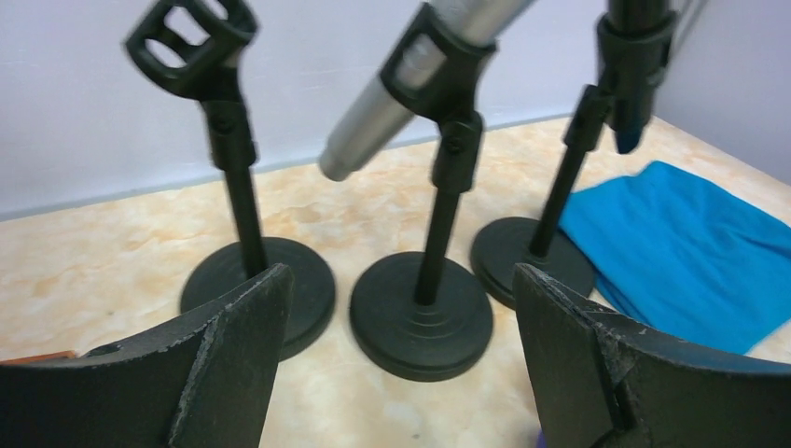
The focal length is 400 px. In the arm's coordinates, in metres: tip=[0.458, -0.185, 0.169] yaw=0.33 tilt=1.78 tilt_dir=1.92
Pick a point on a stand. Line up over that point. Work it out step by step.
Stand: at (204, 81)
Spot straight below the gripper: below the image
Offset right in the image: about -0.095 m
Offset up in the image: about 0.078 m
Image right, in the arm's axes = (cos(yaw), sin(yaw)) = (cos(0.33), sin(0.33)) = (0.946, 0.324)
Image up, in the arm's axes = (-sin(yaw), cos(yaw)) = (-0.324, 0.946)
Move = offset right * image right + offset up * image up = -0.095 * (0.946, 0.324) + 0.078 * (-0.324, 0.946) = (-0.115, 0.043) m
New position = tip + move = (0.458, -0.185) + (-0.115, 0.043) = (0.343, -0.142) m
Distance to move = sqrt((-0.115)^2 + 0.043^2) = 0.123 m
Lined up before moving (within 0.02 m)? 0.123 >= 0.02, so no
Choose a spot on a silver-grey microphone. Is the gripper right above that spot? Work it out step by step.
Silver-grey microphone: at (476, 19)
Spot straight below the gripper: below the image
Offset right in the image: about 0.023 m
Offset up in the image: about 0.081 m
Image right, in the arm's axes = (cos(yaw), sin(yaw)) = (cos(0.33), sin(0.33)) = (0.946, 0.324)
Image up, in the arm's axes = (-sin(yaw), cos(yaw)) = (-0.324, 0.946)
Move = offset right * image right + offset up * image up = 0.023 * (0.946, 0.324) + 0.081 * (-0.324, 0.946) = (-0.004, 0.084) m
New position = tip + move = (0.458, -0.185) + (-0.004, 0.084) = (0.454, -0.101) m
Distance to move = sqrt((-0.004)^2 + 0.084^2) = 0.084 m
Lined up (within 0.02 m)? 0.084 >= 0.02, so no
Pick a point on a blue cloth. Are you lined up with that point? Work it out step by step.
Blue cloth: at (687, 251)
Spot straight below the gripper: below the image
Offset right in the image: about 0.292 m
Offset up in the image: about 0.185 m
Image right, in the arm's axes = (cos(yaw), sin(yaw)) = (cos(0.33), sin(0.33)) = (0.946, 0.324)
Image up, in the arm's axes = (-sin(yaw), cos(yaw)) = (-0.324, 0.946)
Move = offset right * image right + offset up * image up = 0.292 * (0.946, 0.324) + 0.185 * (-0.324, 0.946) = (0.216, 0.270) m
New position = tip + move = (0.458, -0.185) + (0.216, 0.270) = (0.674, 0.085) m
Distance to move = sqrt(0.216^2 + 0.270^2) = 0.346 m
Lined up (within 0.02 m)? 0.346 >= 0.02, so no
